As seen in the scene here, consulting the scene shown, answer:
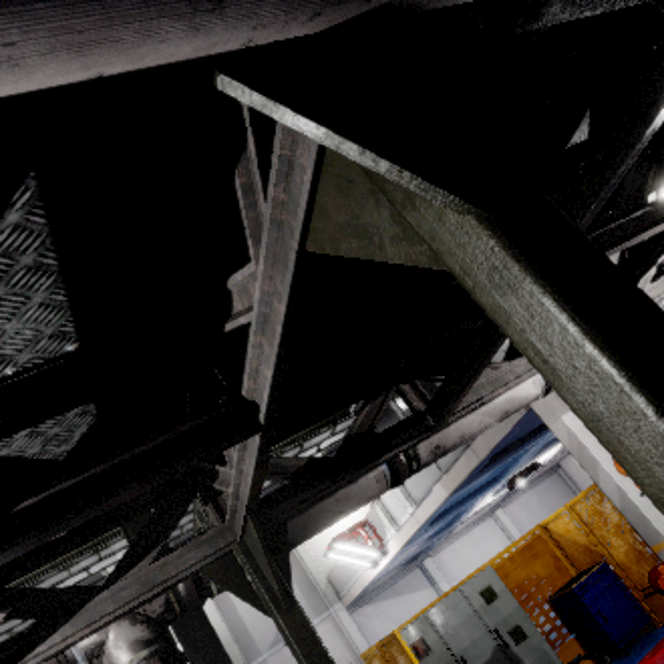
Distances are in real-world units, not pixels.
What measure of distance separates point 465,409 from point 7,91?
5175 millimetres

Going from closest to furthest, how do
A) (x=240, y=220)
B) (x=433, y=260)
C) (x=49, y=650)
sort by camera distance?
(x=433, y=260)
(x=240, y=220)
(x=49, y=650)

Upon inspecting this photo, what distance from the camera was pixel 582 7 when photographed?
2029mm

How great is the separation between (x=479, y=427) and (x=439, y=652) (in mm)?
4838

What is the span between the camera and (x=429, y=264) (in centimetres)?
164

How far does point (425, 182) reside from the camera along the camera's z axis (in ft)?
4.37

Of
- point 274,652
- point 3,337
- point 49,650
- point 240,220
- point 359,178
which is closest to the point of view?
point 359,178

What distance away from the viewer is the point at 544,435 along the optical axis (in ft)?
51.0

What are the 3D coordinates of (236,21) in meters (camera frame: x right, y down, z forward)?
(-0.17, -0.55, 1.18)

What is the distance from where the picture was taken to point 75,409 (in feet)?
11.9

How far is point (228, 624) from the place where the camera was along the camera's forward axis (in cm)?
2252

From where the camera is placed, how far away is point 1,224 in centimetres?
241

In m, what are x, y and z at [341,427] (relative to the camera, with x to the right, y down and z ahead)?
(0.35, 3.72, 24.40)

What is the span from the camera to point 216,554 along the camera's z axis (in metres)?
4.69

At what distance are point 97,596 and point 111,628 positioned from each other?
0.86ft

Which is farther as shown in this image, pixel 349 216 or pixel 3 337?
pixel 3 337

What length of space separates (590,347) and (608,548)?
1030 centimetres

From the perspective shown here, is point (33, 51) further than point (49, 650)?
No

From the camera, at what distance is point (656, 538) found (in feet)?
29.6

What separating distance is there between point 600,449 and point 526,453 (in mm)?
7618

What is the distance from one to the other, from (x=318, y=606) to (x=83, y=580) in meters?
8.36

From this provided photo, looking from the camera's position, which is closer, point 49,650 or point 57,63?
point 57,63

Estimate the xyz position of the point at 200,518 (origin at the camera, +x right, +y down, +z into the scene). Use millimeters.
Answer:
(-4424, 6315, 21361)
